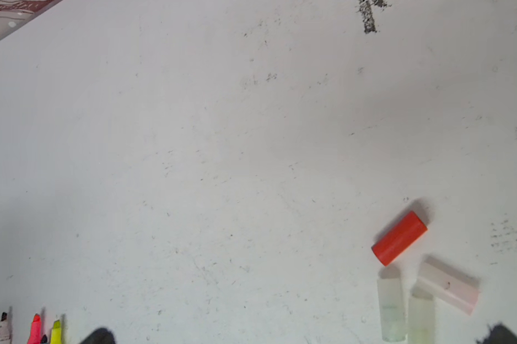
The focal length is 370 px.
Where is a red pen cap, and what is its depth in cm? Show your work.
Location: (410, 227)
Edges: (377, 258), (419, 219)
Apparent span = √((419 − 377)² + (258 − 219)²) = 57 px
Real span ≈ 3.8 cm
Distance = focal length × real span / apparent span = 370 × 3.8 / 57 = 24.7 cm
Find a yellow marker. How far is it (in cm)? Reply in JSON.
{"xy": [57, 343], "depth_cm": 35.1}
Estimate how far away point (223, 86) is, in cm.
36.3
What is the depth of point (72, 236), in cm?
39.0
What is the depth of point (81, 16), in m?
0.487
